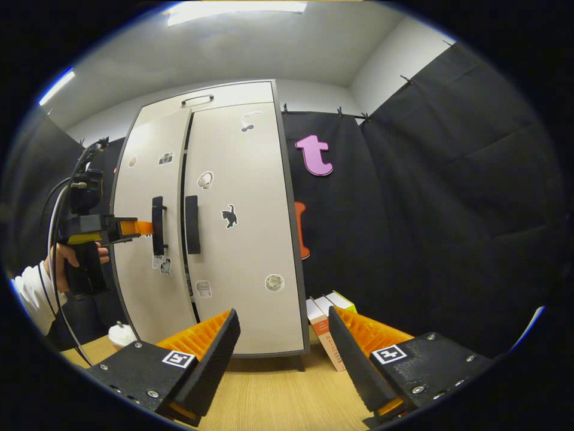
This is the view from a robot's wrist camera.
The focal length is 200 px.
Input: In three-dimensional space, how far apart are the surface at (246, 129) and the surface at (155, 194), in inches?
Output: approx. 14 inches
Input: In three-dimensional space, how far apart are the surface at (372, 143) and the surface at (324, 85), in inches?
Output: approx. 60 inches
Input: In three-dimensional space, how far apart are the surface at (202, 190) and the surface at (271, 351), in inches?
Output: approx. 22 inches
Input: Say which is nearer to the lens: the surface at (324, 85) or the surface at (256, 123).
Output: the surface at (256, 123)
Input: Order the surface at (372, 143) and the surface at (246, 129) by distance to the camera: which is closest?
Output: the surface at (246, 129)
Input: Is the surface at (202, 190) less than 31 inches out from the lens? Answer yes or no.
Output: yes
Input: Report the depth value at the surface at (155, 194). [inches]
Output: approx. 18 inches
Input: Camera distance of the surface at (271, 351), in inches?
Output: approx. 16 inches
